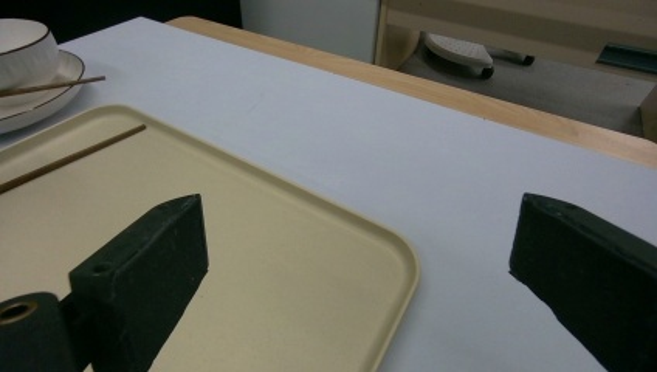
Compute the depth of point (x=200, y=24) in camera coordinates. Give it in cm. 61.6
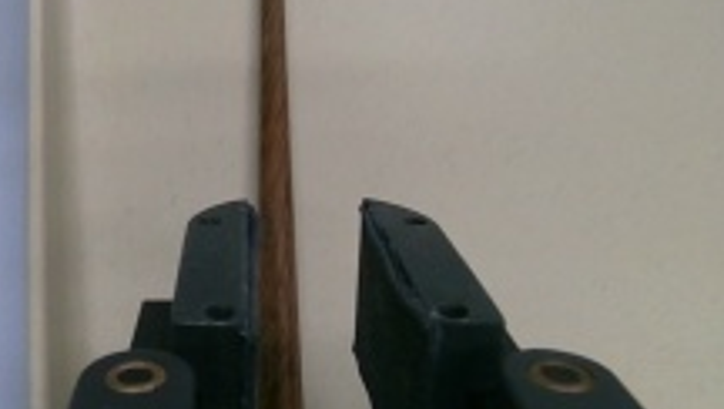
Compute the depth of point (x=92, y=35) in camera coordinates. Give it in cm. 15.3
